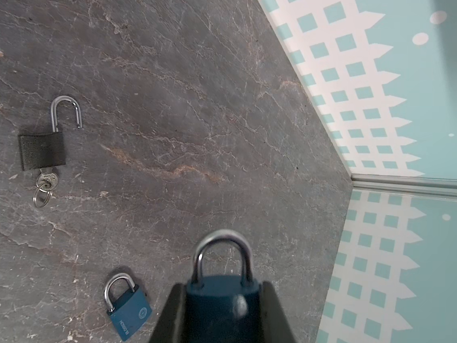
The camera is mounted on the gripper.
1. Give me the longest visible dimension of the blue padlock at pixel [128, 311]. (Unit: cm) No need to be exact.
roughly 6 cm
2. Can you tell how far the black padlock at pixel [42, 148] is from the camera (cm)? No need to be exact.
roughly 23 cm
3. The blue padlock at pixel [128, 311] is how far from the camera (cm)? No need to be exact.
roughly 28 cm
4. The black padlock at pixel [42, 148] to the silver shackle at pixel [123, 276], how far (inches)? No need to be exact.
roughly 6 in
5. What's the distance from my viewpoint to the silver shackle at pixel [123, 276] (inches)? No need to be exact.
roughly 11 in
